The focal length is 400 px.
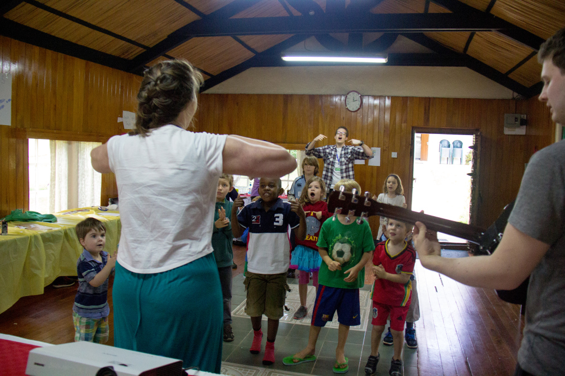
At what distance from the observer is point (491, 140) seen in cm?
771

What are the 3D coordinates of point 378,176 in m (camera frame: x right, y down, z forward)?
(1.90, -0.23, 7.95)

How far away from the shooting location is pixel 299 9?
6.14 meters

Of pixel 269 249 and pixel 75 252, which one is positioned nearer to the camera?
pixel 269 249

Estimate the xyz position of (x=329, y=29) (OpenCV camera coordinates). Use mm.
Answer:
(670, -2281, 5789)

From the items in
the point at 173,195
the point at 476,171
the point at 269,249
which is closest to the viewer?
the point at 173,195

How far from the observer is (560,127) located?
5.77 meters

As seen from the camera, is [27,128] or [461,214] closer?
[27,128]

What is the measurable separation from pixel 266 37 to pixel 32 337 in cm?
641

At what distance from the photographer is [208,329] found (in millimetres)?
1092

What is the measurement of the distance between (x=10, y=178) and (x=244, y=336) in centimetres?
341

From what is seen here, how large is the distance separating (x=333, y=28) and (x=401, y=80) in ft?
8.84

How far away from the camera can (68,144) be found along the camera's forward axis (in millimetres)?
5984

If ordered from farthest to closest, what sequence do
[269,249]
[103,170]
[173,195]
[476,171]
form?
[476,171], [269,249], [103,170], [173,195]

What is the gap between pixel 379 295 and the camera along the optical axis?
2750mm

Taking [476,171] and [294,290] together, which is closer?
[294,290]

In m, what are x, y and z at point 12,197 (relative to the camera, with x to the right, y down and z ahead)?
(-3.15, 0.11, 4.71)

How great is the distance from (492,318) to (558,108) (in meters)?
3.74

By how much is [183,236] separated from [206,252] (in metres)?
0.08

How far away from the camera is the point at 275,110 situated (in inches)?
331

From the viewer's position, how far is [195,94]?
1.19m

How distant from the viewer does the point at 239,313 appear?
3.81m

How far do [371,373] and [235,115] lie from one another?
6.74 metres
